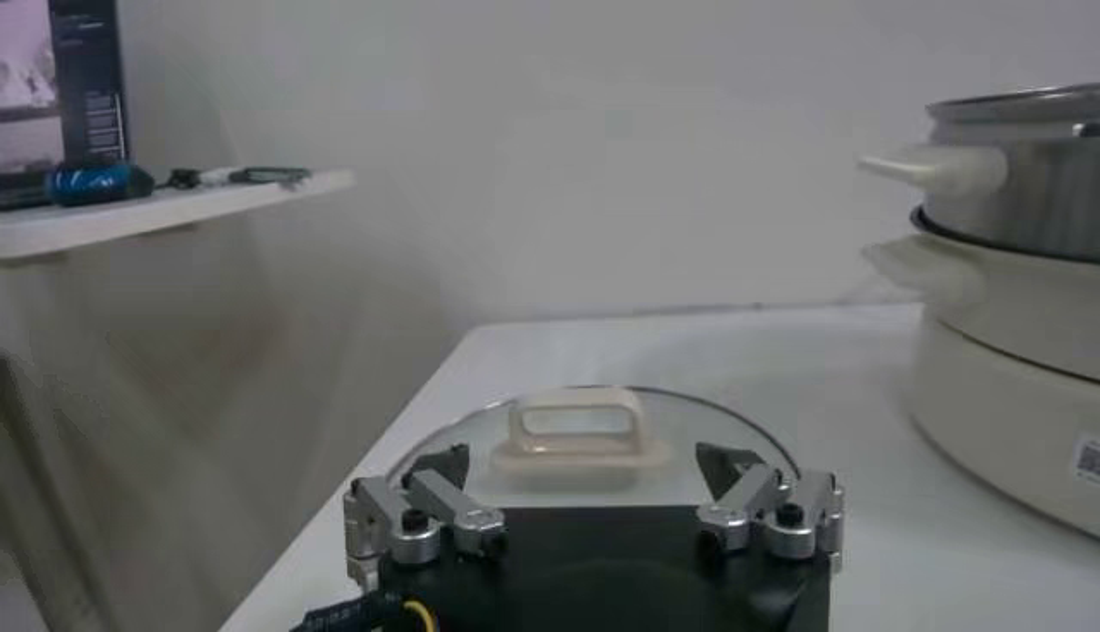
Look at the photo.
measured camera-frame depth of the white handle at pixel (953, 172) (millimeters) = 293
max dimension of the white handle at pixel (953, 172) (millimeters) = 80
